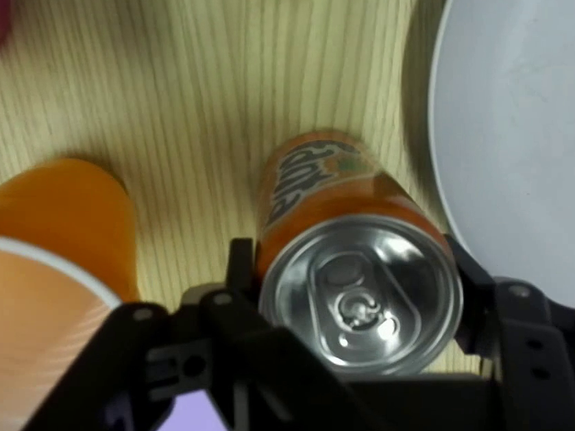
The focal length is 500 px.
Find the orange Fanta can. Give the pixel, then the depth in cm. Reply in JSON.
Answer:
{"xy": [354, 257], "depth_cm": 13.9}

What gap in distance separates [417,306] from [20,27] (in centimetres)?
19.3

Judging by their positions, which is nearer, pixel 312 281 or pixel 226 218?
pixel 312 281

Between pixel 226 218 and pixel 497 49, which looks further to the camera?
pixel 226 218

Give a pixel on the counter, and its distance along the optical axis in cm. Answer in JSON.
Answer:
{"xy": [190, 93], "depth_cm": 21.8}

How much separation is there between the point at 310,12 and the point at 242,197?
0.085 m

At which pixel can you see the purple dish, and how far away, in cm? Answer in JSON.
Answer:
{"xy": [192, 428], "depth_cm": 27.6}

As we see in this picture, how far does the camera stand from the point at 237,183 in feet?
0.762

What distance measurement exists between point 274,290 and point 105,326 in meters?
0.046

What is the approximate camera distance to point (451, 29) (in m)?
0.206

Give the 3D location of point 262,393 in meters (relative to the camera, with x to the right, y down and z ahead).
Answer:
(-0.004, 0.032, 0.089)

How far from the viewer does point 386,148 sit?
0.229m

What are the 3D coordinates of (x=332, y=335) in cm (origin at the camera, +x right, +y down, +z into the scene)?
(1.2, 3.3, 14.1)

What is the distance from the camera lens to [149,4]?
205 mm

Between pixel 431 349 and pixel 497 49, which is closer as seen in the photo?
pixel 431 349

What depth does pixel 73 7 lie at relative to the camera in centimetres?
20.4

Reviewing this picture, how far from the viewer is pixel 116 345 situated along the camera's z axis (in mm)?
103

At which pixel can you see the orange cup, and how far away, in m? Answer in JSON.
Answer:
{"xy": [80, 203], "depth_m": 0.171}

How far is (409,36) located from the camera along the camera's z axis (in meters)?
0.213

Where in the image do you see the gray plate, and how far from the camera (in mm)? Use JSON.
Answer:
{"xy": [559, 141], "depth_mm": 227}

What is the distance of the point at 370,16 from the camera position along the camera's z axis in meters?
0.210

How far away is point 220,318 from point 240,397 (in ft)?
0.062
